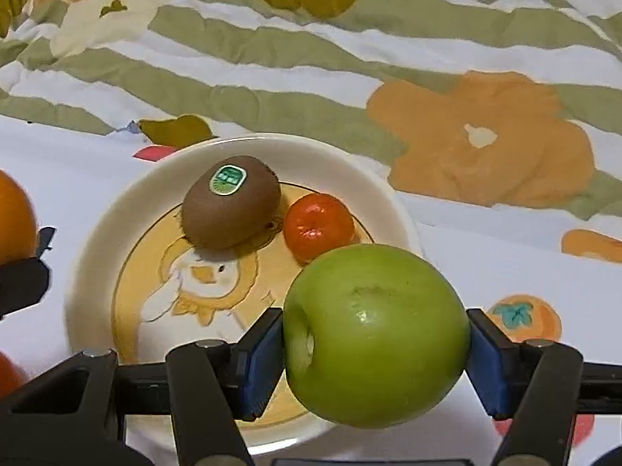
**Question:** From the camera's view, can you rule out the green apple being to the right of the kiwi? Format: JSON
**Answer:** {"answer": "no"}

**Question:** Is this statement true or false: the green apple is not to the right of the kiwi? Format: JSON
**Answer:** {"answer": "false"}

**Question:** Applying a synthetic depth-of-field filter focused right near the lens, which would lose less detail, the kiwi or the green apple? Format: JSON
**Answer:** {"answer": "the green apple"}

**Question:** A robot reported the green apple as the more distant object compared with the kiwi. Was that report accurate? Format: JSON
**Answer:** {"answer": "no"}

